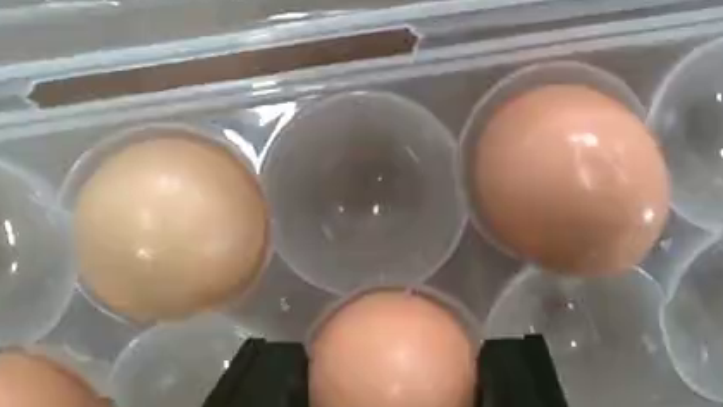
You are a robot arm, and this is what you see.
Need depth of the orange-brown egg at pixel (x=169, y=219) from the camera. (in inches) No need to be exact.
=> 6
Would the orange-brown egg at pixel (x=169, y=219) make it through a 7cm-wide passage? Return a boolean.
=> True
